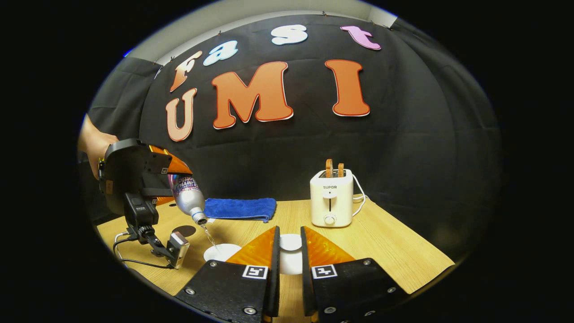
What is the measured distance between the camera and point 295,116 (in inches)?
20.63

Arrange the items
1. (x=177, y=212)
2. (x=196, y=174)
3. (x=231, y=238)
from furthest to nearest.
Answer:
(x=196, y=174) > (x=177, y=212) > (x=231, y=238)

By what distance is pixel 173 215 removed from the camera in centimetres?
44.9

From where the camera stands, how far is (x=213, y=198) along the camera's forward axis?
60.9 cm

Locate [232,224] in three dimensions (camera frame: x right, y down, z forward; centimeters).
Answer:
(-19.3, 23.3, 42.7)

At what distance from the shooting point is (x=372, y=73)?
0.406 meters

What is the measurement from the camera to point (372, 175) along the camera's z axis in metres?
0.539

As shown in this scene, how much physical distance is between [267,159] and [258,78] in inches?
15.77

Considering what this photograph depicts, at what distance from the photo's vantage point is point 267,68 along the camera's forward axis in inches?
18.65

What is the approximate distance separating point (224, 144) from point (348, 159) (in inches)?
21.02

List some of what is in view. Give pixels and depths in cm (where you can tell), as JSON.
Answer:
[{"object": "white lid", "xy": [291, 242]}, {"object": "toaster", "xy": [331, 197], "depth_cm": 34.2}, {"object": "tilted bottle", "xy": [188, 197]}]

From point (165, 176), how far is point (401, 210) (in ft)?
4.470

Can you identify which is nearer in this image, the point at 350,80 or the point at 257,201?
the point at 350,80

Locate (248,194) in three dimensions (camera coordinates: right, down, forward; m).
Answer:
(-0.182, 0.151, 0.635)

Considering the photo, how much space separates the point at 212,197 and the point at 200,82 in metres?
0.702

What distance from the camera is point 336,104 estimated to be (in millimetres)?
483

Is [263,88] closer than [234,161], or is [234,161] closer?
[263,88]

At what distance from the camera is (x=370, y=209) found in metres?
0.425
